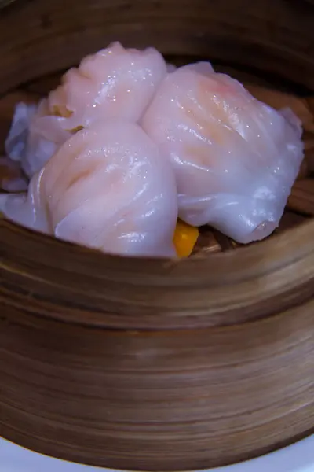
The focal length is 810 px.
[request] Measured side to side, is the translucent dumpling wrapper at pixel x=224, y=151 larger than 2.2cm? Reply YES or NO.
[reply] YES
